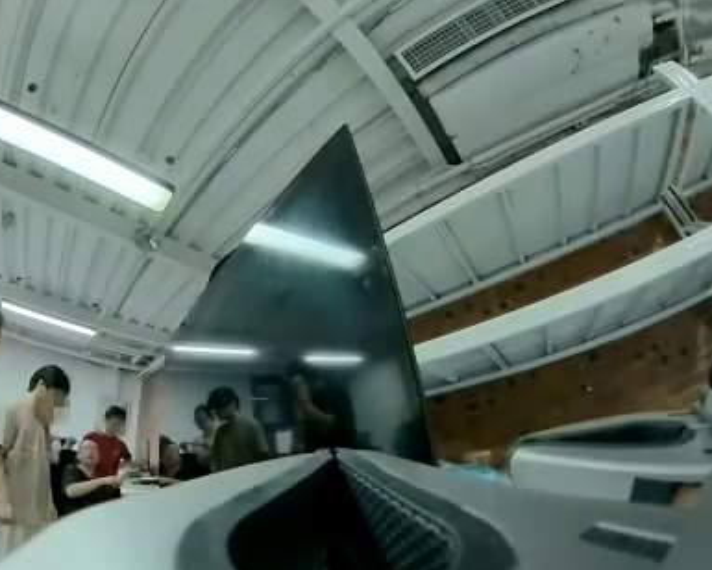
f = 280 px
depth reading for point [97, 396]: 2.95 metres
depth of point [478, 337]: 0.65 metres
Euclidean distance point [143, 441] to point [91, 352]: 1.55 metres
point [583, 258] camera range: 1.10 metres
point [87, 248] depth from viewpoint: 1.96 metres
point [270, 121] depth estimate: 1.51 metres
